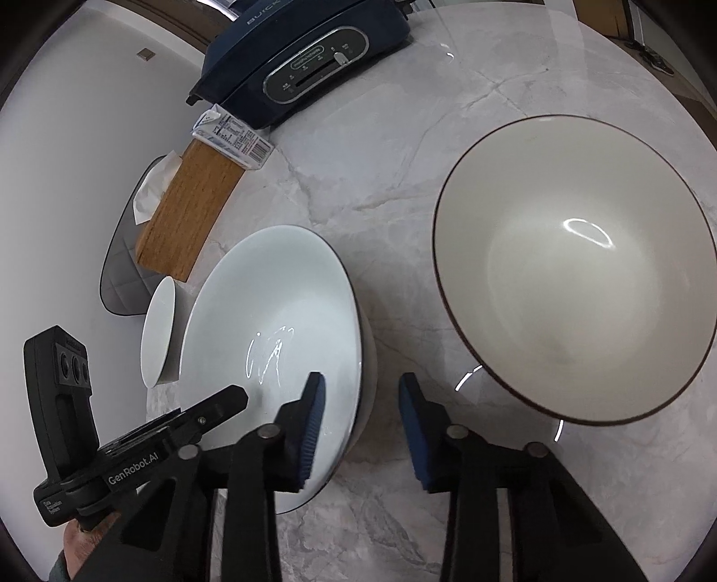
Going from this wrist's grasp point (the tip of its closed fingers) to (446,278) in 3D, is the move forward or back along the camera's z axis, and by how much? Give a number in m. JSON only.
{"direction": "back", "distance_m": 0.045}

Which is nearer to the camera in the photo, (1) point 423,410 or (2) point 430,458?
(2) point 430,458

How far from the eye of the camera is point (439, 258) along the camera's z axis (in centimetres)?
8.5

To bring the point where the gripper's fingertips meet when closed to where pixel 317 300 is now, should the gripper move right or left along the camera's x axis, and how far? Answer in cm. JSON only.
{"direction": "left", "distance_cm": 2.8}

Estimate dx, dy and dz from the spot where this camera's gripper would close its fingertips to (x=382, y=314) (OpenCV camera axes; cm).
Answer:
(1.3, -3.4, 3.0)

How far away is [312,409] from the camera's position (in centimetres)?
9.3

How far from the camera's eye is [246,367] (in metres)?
0.196

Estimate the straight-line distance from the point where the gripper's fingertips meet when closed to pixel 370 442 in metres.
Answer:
0.040

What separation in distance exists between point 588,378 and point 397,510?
11.8 centimetres

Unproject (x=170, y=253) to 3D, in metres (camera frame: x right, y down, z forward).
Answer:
(-0.280, -0.083, 0.329)

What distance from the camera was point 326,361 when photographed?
0.529 feet

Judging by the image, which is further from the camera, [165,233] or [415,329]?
[165,233]

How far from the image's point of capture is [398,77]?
0.228 meters

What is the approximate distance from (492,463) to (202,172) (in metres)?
0.443

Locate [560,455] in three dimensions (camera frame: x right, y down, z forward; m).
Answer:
(0.092, 0.067, 0.086)

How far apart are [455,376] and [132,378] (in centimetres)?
99.2

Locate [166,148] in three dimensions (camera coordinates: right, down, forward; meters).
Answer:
(-0.833, -0.695, 0.811)

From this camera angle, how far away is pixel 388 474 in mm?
129

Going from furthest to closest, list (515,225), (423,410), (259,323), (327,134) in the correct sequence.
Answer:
(327,134), (259,323), (515,225), (423,410)

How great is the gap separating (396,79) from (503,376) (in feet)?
1.060

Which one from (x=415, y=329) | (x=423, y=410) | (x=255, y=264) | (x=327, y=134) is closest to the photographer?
(x=423, y=410)

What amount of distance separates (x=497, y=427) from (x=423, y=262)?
0.098 metres

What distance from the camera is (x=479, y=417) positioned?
0.114 metres

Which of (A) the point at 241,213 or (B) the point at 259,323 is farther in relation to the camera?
(A) the point at 241,213

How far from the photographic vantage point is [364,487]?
0.437 feet

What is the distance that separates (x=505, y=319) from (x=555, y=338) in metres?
0.028

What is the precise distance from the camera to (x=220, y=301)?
7.06 inches
